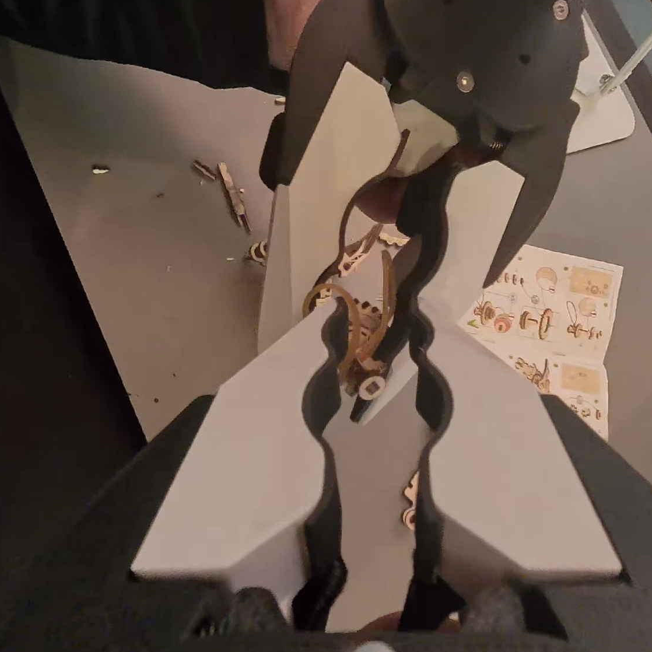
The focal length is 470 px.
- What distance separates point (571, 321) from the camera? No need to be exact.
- 382 millimetres
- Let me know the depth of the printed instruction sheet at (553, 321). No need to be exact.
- 379 millimetres
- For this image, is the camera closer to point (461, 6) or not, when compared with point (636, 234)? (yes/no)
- yes
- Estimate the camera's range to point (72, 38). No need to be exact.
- 278 millimetres
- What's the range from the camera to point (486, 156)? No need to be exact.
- 163 millimetres
